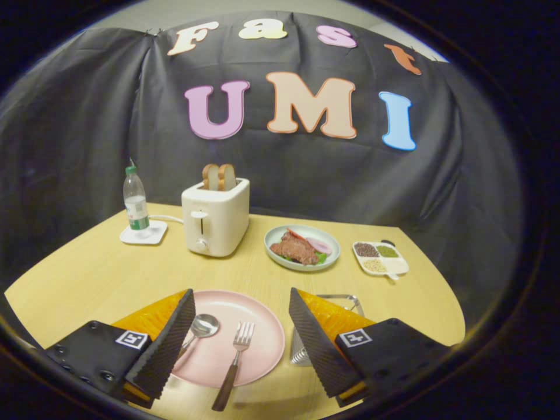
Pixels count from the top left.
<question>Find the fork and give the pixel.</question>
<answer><235, 356></answer>
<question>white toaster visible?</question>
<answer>yes</answer>
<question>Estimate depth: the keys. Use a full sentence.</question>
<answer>The camera can't see the keys from here.</answer>
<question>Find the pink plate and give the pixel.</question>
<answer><220, 306></answer>
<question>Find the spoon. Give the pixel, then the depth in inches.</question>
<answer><202, 326>, 8.9 inches</answer>
